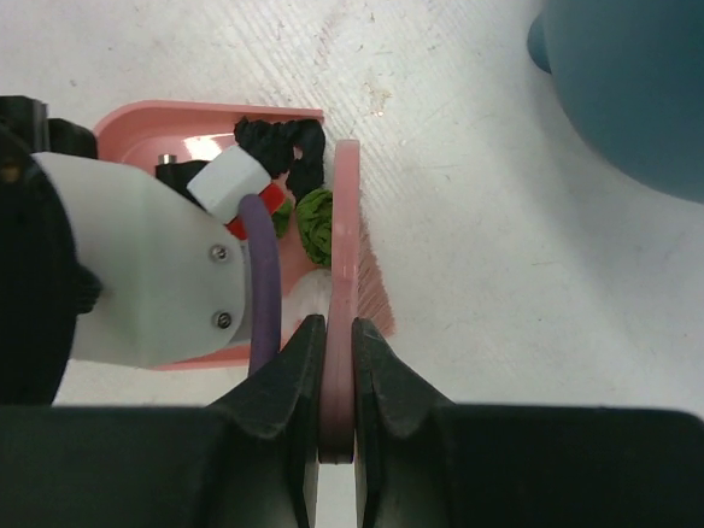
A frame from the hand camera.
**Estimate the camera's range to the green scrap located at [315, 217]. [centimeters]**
Roughly 26.7 cm

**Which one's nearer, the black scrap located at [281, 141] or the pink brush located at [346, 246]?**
The pink brush

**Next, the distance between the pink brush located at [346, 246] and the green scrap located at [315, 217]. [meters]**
Roughly 0.118 m

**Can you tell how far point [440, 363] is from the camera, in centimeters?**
Roughly 30.0 cm

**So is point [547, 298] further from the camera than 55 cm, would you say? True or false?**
False

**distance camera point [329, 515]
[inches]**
Roughly 12.3 in

